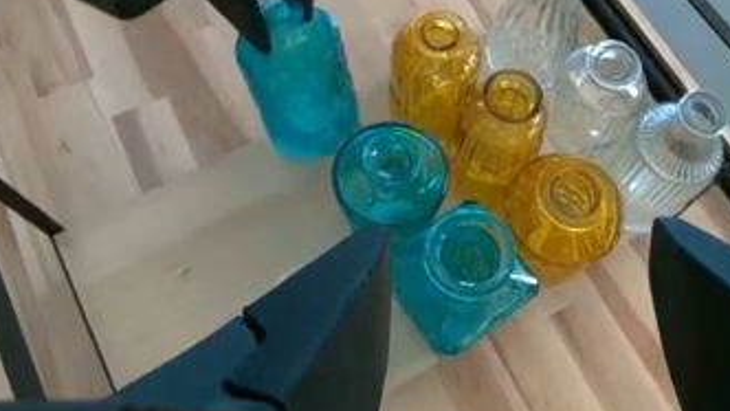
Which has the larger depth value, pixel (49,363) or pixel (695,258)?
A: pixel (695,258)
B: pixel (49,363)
B

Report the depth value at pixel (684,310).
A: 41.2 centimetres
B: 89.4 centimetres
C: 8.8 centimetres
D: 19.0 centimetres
C

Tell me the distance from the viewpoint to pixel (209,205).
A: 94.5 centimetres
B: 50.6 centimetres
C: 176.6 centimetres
B

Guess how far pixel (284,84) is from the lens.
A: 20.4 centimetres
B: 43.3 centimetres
B

